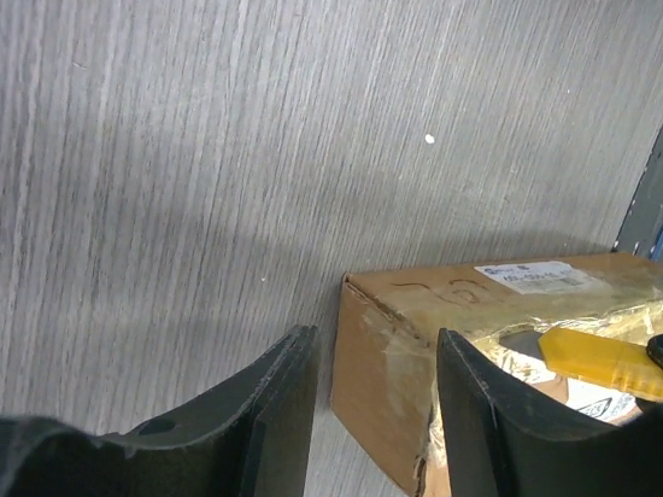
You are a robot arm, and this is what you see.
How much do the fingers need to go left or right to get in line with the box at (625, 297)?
0.122 metres to the right
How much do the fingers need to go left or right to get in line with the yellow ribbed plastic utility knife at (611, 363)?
0.079 metres to the right
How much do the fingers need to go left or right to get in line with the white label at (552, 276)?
0.092 metres to the right
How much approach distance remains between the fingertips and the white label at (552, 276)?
0.079 metres
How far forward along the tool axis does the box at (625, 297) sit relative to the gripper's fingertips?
0.060 metres
